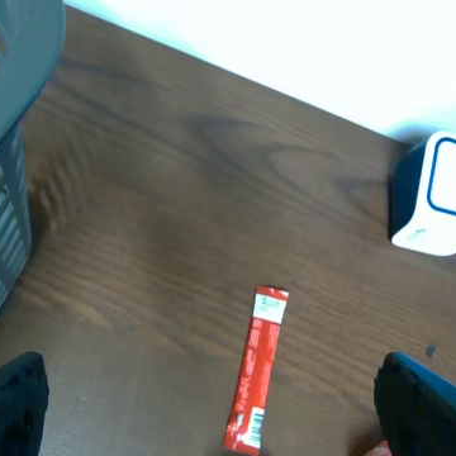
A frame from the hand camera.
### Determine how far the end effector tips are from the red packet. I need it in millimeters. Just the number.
325

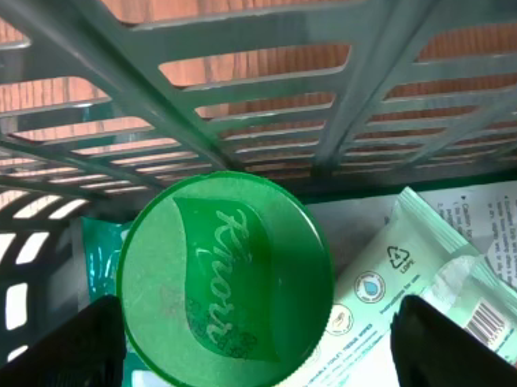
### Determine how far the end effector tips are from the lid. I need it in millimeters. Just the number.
39

